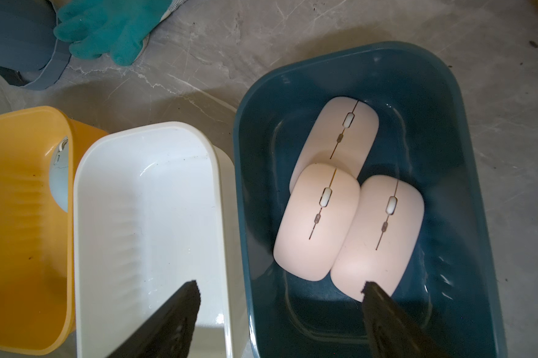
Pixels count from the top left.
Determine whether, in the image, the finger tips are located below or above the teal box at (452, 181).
Below
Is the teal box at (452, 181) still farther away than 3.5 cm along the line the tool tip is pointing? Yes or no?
Yes
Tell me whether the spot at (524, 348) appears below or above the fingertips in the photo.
Below
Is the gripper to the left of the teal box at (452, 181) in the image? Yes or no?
Yes
